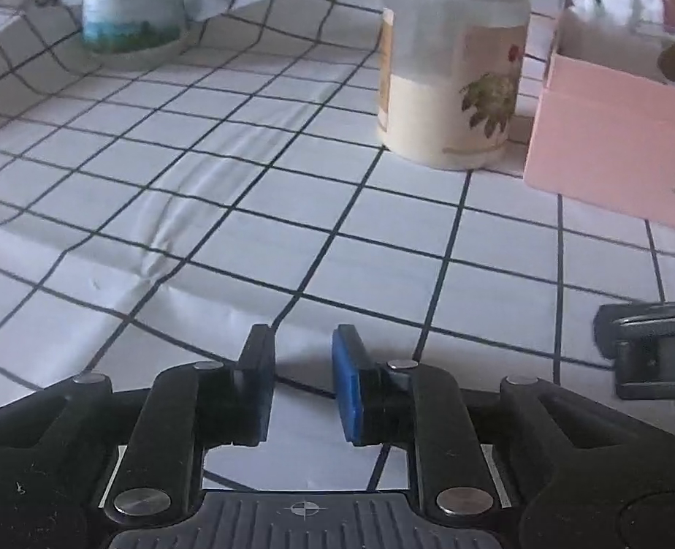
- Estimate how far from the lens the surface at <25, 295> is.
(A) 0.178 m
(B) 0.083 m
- (A) 0.178 m
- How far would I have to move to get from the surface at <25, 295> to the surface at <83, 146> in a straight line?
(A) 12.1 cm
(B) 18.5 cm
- (A) 12.1 cm
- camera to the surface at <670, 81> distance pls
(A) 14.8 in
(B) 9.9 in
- (B) 9.9 in
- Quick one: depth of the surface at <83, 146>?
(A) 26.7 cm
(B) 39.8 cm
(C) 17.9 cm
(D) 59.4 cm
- (A) 26.7 cm
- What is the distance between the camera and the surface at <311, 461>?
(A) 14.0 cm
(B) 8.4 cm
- (A) 14.0 cm
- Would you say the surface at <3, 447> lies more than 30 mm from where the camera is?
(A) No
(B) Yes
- (B) Yes
